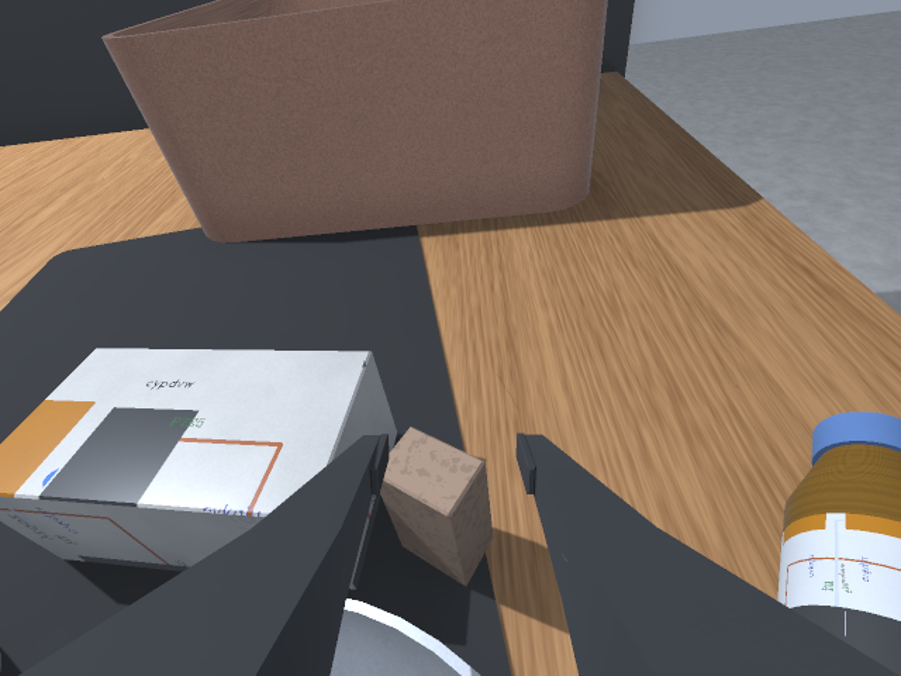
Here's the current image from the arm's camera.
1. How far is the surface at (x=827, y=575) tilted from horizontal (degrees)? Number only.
50
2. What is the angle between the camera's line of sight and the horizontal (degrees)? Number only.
42
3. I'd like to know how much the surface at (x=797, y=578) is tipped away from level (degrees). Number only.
71
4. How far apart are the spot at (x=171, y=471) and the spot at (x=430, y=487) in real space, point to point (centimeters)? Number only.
8.2
